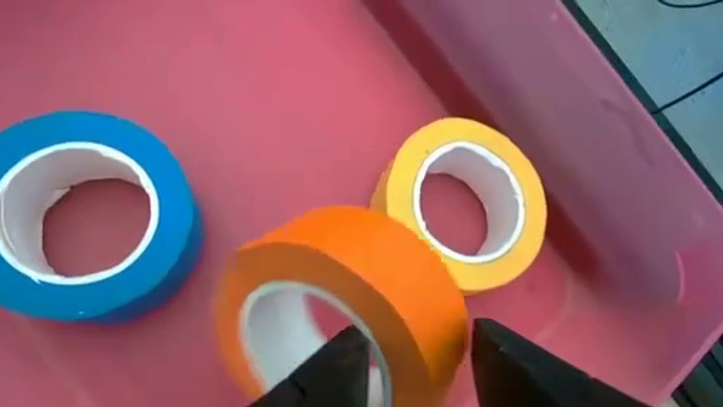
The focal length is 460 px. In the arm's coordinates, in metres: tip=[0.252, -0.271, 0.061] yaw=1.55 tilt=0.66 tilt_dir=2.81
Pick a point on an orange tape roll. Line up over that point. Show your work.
Orange tape roll: at (345, 293)
Where the gripper would land: (419, 339)
Error right in the image ≈ -0.020 m
Error up in the image ≈ 0.007 m
Image right, in the arm's axes = (cos(yaw), sin(yaw)) = (cos(1.55), sin(1.55)) = (0.021, 1.000)
Image up, in the arm's axes = (-sin(yaw), cos(yaw)) = (-1.000, 0.021)
Move = error right × image right + error up × image up = -0.020 × (0.021, 1.000) + 0.007 × (-1.000, 0.021) = (-0.007, -0.020) m
New position = tip + move = (0.252, -0.271) + (-0.007, -0.020) = (0.245, -0.291) m
Distance to move = √((-0.007)² + (-0.020)²) = 0.021 m
Lined up before the move (within 0.02 m)? 0.021 ≥ 0.02, so no
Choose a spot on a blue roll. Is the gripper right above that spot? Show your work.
Blue roll: at (71, 212)
Where the gripper would land: (419, 339)
Error right in the image ≈ -0.099 m
Error up in the image ≈ 0.042 m
Image right, in the arm's axes = (cos(yaw), sin(yaw)) = (cos(1.55), sin(1.55)) = (0.021, 1.000)
Image up, in the arm's axes = (-sin(yaw), cos(yaw)) = (-1.000, 0.021)
Move = error right × image right + error up × image up = -0.099 × (0.021, 1.000) + 0.042 × (-1.000, 0.021) = (-0.044, -0.098) m
New position = tip + move = (0.252, -0.271) + (-0.044, -0.098) = (0.208, -0.369) m
Distance to move = √((-0.044)² + (-0.098)²) = 0.107 m
Lined up (within 0.02 m)? 0.107 ≥ 0.02, so no
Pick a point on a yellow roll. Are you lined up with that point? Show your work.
Yellow roll: at (466, 199)
Where the gripper would land: (419, 339)
Error right in the image ≈ 0.040 m
Error up in the image ≈ 0.062 m
Image right, in the arm's axes = (cos(yaw), sin(yaw)) = (cos(1.55), sin(1.55)) = (0.021, 1.000)
Image up, in the arm's axes = (-sin(yaw), cos(yaw)) = (-1.000, 0.021)
Move = error right × image right + error up × image up = 0.040 × (0.021, 1.000) + 0.062 × (-1.000, 0.021) = (-0.061, 0.041) m
New position = tip + move = (0.252, -0.271) + (-0.061, 0.041) = (0.191, -0.230) m
Distance to move = √((-0.061)² + 0.041²) = 0.073 m
Lined up (within 0.02 m)? 0.073 ≥ 0.02, so no
